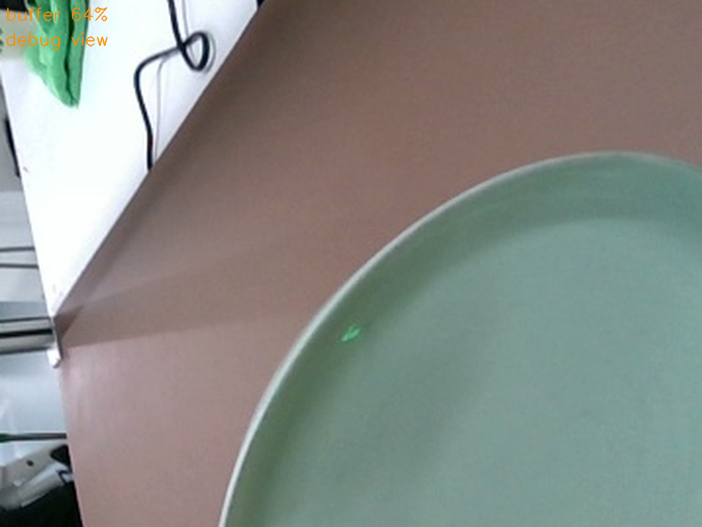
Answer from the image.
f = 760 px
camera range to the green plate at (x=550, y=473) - 186 mm.
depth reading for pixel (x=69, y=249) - 992 mm.
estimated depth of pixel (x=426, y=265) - 159 mm.
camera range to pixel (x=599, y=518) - 191 mm.
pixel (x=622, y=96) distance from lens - 373 mm.
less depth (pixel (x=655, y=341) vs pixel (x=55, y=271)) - Pixel (x=655, y=341).
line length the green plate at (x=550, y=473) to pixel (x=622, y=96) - 239 mm.
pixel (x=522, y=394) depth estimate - 180 mm.
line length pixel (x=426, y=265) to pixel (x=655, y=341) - 64 mm.
